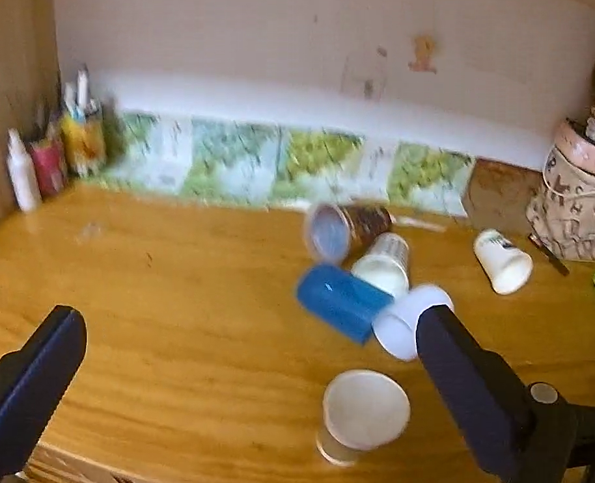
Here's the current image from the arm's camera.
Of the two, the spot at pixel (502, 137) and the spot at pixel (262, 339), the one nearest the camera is the spot at pixel (262, 339).
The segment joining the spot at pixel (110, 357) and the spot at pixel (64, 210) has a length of 30.5 centimetres.
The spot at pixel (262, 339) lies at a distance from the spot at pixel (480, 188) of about 52.9 centimetres.
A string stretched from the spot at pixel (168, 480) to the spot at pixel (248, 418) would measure 10.3 centimetres.
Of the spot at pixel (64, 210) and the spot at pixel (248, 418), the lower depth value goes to the spot at pixel (248, 418).
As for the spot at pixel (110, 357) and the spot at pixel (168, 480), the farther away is the spot at pixel (110, 357).
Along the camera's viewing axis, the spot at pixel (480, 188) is 72.5 centimetres out.
